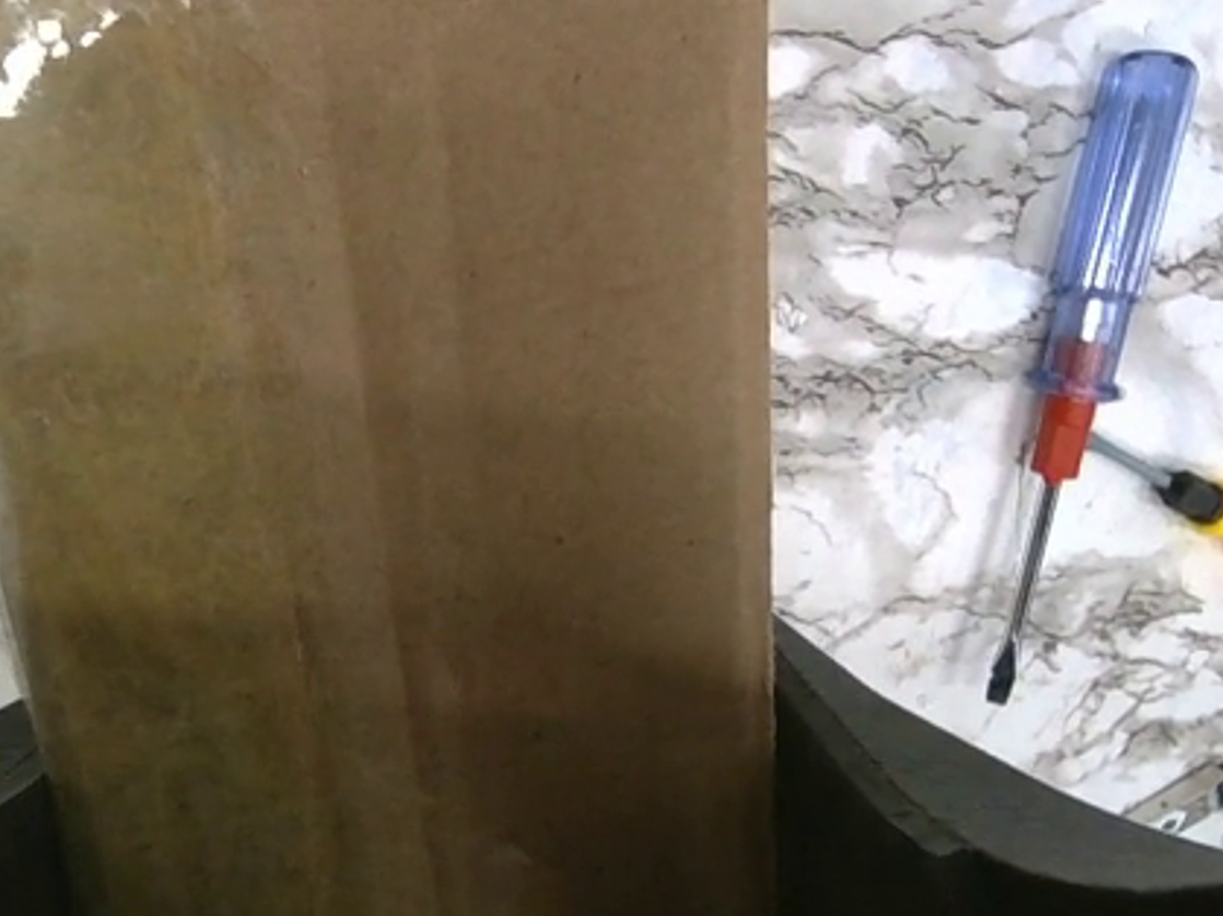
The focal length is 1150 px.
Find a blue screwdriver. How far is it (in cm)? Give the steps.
Pixel: (1145, 97)
Endpoints: (989, 699), (1157, 50)
Size in the image = √((1157 - 989)² + (699 - 50)²) = 670 px
True size ≈ 19.3 cm
Distance from the camera = focal length × true size / size in the image = 1150 × 19.3 / 670 = 33.1 cm
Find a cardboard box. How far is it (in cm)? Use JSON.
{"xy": [322, 100], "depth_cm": 7.9}
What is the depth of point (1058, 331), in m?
0.331
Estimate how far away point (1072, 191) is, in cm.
32.7
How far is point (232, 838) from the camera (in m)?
0.093
